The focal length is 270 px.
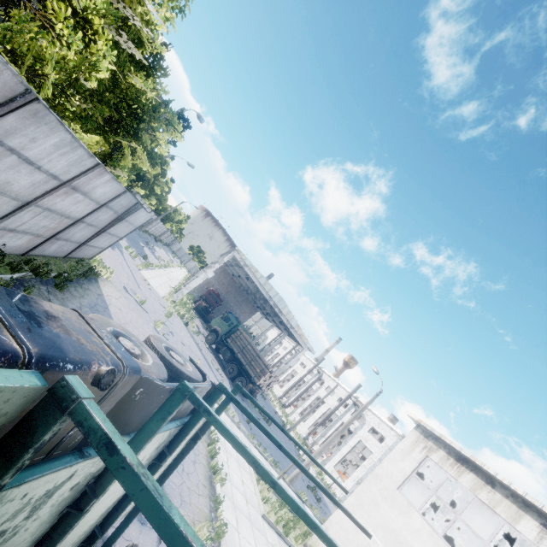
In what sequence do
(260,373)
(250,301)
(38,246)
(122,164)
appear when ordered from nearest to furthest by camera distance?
(38,246)
(122,164)
(260,373)
(250,301)

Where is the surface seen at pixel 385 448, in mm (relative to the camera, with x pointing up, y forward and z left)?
(-22207, 34750, -14280)

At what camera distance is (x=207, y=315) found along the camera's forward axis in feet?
126

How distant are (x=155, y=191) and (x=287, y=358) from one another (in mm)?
49898

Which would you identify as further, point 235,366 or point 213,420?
point 235,366

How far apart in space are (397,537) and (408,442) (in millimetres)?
3973

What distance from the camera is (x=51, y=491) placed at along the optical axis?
1.82 metres

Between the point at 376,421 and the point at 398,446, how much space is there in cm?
2894

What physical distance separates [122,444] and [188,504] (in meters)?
8.47

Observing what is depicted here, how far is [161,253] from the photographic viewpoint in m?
55.2

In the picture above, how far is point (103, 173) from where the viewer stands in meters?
7.42

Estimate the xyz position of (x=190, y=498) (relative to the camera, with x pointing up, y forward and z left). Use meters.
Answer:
(-6.26, 7.60, 2.32)

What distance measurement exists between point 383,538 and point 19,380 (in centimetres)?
1547

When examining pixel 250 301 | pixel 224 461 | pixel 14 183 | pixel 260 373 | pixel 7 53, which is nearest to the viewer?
pixel 7 53

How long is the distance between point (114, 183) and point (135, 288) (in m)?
11.2

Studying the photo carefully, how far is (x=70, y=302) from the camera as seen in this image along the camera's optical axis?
9.27 m

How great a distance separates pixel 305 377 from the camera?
58438 mm

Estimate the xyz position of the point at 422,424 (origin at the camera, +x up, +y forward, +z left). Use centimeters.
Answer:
(-755, 1370, -747)

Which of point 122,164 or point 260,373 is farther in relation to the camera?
point 260,373

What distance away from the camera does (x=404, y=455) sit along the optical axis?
1339 centimetres

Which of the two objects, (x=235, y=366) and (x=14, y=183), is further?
(x=235, y=366)

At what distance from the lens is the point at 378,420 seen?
3875 cm

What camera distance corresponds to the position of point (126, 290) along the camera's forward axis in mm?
15891
